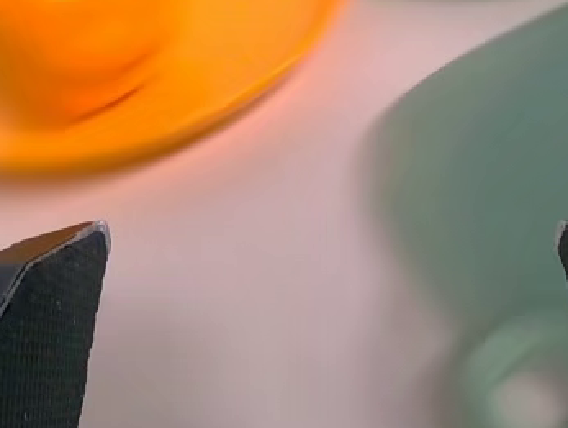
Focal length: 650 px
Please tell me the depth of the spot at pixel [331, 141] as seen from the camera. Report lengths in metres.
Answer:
Its depth is about 0.201 m.
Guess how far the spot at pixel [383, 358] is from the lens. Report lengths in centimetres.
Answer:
About 14.8 cm.
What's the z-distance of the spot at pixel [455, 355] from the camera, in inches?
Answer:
5.7 in, roughly.
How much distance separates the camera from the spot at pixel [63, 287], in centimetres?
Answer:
8.3 cm from the camera.
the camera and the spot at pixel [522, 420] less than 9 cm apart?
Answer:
no
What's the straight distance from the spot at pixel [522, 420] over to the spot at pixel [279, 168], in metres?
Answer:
They're about 0.099 m apart.
